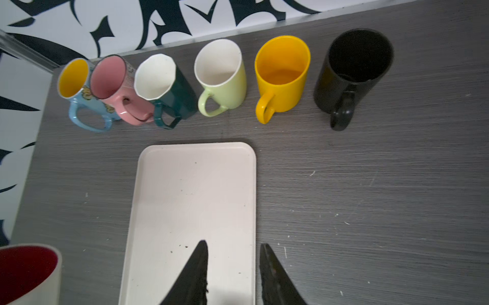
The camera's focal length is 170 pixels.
If the camera were rotated 180 degrees about its viewing axis, would the handle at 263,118 appear to the right of the gripper? Answer: no
Suppose the handle gets towed away from the black mug at 350,47. Which side of the handle is at the back, left or right? Answer: right
